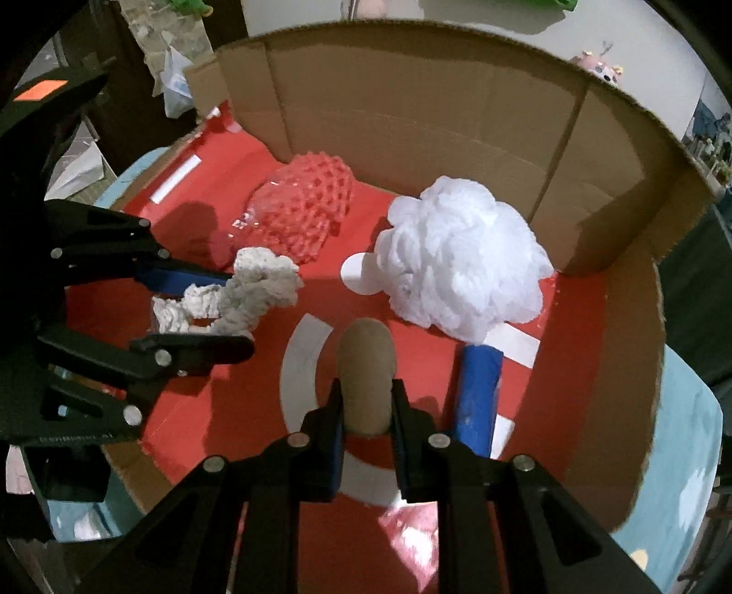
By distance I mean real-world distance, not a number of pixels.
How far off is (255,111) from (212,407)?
246 mm

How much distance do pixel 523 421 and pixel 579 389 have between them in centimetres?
3.8

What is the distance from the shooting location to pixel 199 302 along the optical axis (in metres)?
0.124

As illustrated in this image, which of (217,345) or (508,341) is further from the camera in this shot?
(508,341)

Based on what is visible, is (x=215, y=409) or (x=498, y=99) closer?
(x=498, y=99)

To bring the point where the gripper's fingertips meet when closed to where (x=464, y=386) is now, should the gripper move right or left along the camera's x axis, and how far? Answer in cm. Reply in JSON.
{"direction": "right", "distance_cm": 4.8}

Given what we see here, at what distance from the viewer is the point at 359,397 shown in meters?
0.097

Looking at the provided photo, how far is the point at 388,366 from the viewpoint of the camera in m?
0.111

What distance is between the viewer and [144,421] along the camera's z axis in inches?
2.73

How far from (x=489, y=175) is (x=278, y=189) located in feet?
0.423

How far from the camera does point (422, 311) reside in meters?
0.126

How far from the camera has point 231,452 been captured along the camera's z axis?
5.15 inches

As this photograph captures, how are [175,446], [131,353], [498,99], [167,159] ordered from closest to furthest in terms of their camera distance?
[131,353] < [498,99] < [175,446] < [167,159]

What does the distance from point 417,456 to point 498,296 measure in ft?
0.223

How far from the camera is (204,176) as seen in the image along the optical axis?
0.662 ft

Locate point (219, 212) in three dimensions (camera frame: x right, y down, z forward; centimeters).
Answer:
(-13.0, -9.2, 21.1)

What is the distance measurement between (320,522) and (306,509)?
0.010 metres

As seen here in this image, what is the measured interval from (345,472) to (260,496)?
8.5 centimetres

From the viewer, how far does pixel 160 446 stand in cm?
12.5

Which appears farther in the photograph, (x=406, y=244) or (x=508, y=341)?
(x=508, y=341)

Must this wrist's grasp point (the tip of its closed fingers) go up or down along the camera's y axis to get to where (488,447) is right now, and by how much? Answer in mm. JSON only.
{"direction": "down", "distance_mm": 28}

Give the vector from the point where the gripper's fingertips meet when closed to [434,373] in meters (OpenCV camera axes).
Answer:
(0.036, -0.005, 0.020)

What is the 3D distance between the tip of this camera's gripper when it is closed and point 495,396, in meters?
0.065

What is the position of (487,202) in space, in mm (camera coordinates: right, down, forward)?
(56, -53, 114)

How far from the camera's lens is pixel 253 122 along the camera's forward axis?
0.663 feet

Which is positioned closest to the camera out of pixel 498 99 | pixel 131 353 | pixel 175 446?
pixel 131 353

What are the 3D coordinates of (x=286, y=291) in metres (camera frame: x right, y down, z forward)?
(-0.039, -0.013, 0.133)
